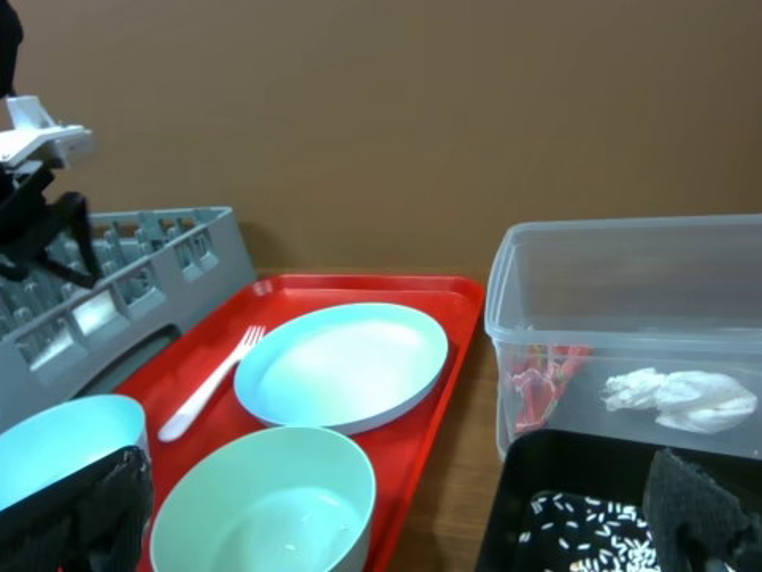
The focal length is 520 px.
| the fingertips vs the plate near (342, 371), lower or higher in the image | lower |
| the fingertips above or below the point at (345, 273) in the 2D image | below |
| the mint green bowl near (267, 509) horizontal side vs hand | left |
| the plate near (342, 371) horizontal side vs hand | left |
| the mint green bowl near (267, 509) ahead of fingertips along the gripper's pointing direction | 16 cm |
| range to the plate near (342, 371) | 46 cm |
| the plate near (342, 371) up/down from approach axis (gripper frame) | 19 cm down |
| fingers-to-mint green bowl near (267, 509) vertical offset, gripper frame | 19 cm down |
